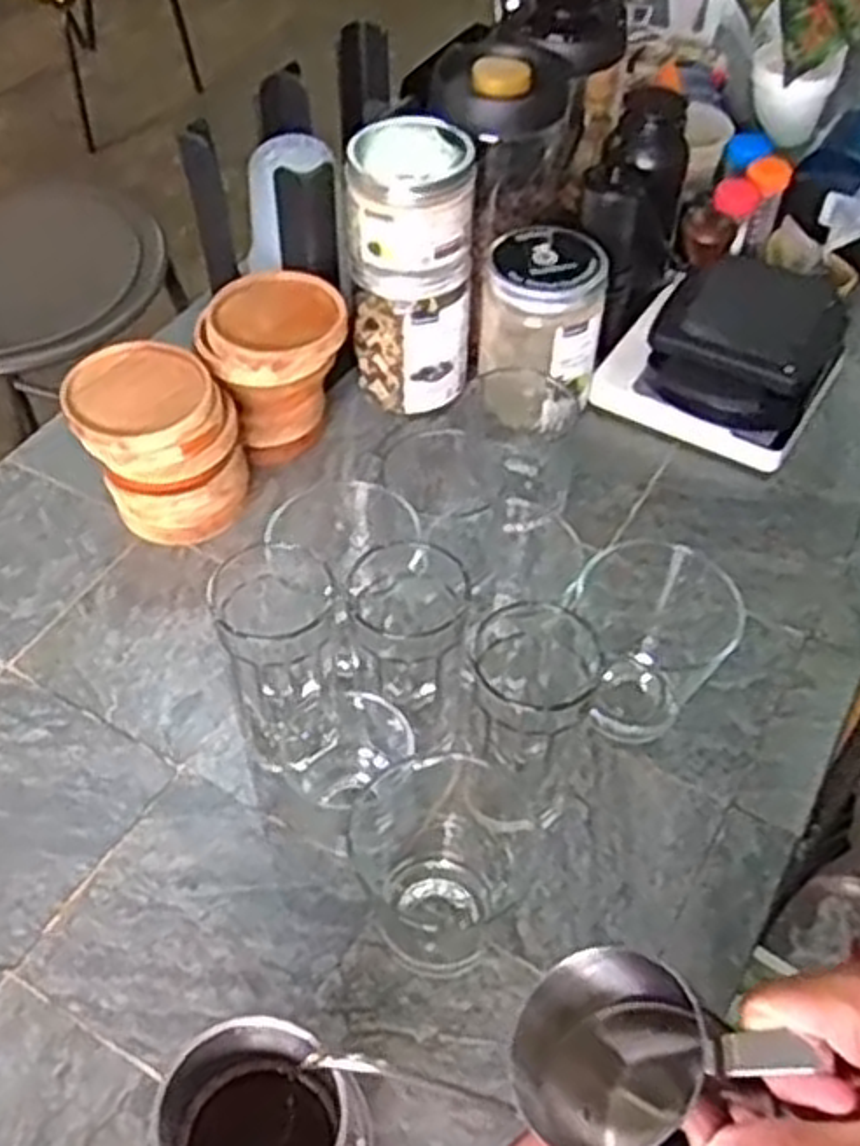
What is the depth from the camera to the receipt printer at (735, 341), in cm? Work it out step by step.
Opposite edges: (664, 303), (824, 382)
Real span across the view ≈ 14.3 cm
Span in the image = √((824 - 664)² + (382 - 303)²) = 178 px
Focal length ≈ 1100 px
Distance = focal length × real span / span in the image = 1100 × 14.3 / 178 = 88.4 cm
